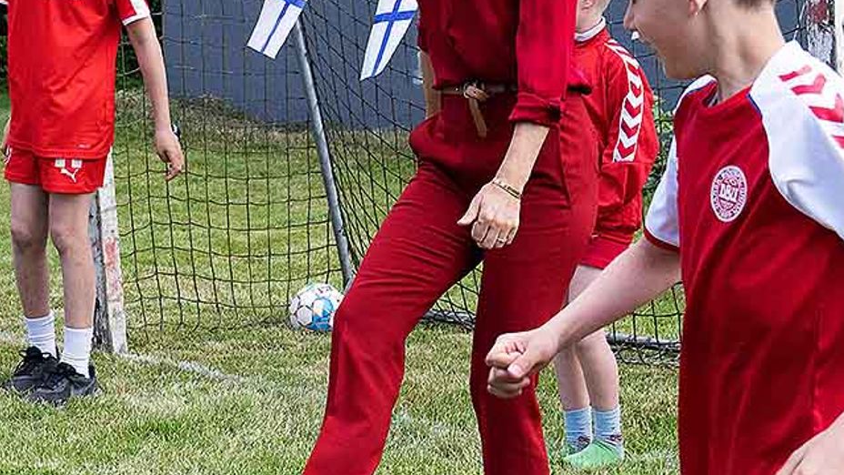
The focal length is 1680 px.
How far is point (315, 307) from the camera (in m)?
7.484
